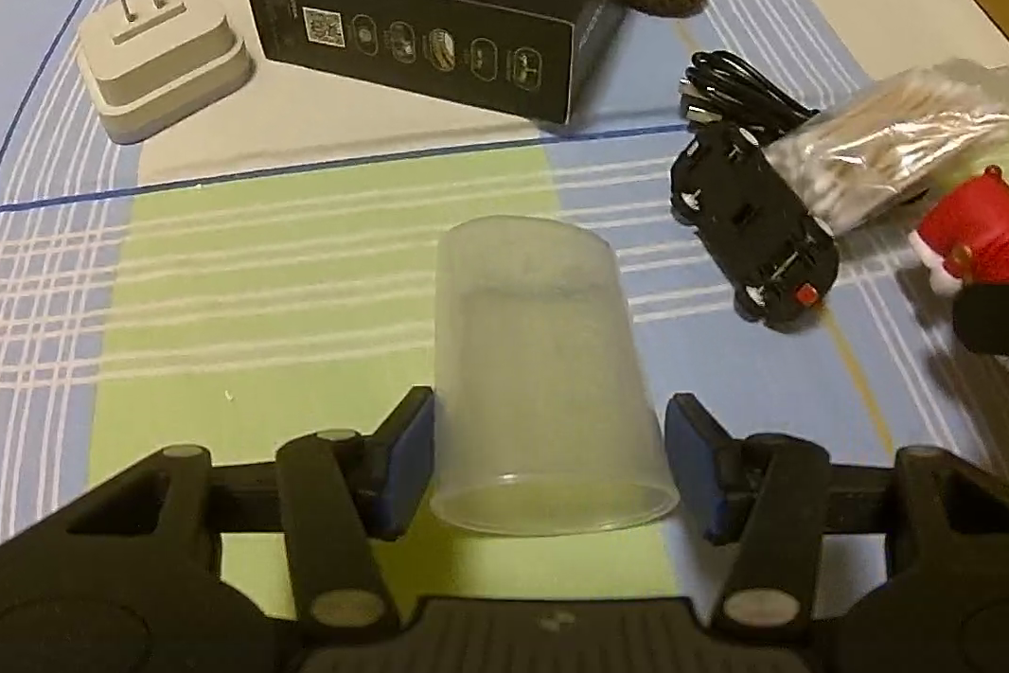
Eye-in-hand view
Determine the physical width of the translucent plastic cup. 1.8 in
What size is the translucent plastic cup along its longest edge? 2.9 in
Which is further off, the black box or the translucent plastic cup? the black box
